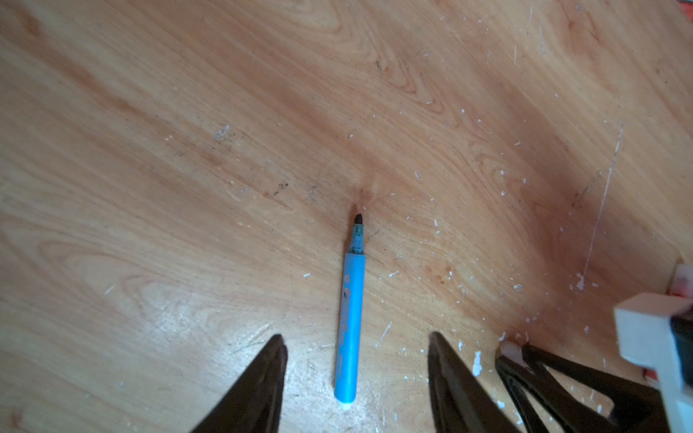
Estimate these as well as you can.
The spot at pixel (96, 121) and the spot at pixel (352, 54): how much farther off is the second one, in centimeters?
~4.4 centimetres

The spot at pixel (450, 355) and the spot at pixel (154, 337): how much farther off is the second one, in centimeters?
~6.2 centimetres

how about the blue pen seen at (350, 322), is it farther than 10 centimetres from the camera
yep

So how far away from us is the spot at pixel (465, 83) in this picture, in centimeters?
~21.3 centimetres

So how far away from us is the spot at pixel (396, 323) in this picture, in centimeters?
~19.1 centimetres

